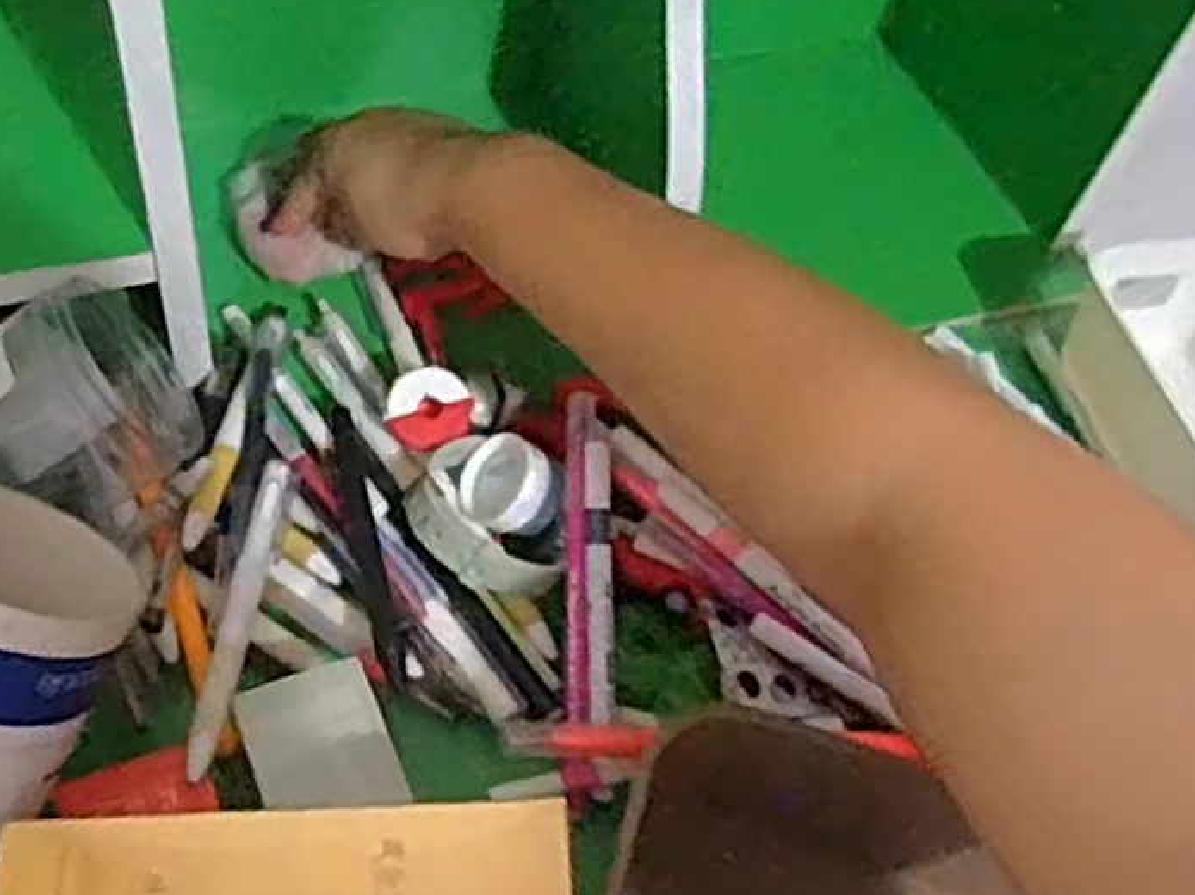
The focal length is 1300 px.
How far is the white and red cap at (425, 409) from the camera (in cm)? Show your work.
Opposite edges: (384, 410), (475, 410)
Physical span across the view ≈ 3.9 cm
Span in pixels = 475 - 384 = 91 px
Distance = focal length * physical span / span in pixels = 1300 * 3.9 / 91 = 55.7 cm
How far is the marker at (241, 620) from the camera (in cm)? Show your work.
Opposite edges: (284, 460), (190, 782)
Physical span across the view ≈ 12.7 cm
Span in pixels = sqrt((284 - 190)^2 + (782 - 460)^2) = 335 px
Distance = focal length * physical span / span in pixels = 1300 * 12.7 / 335 = 49.3 cm
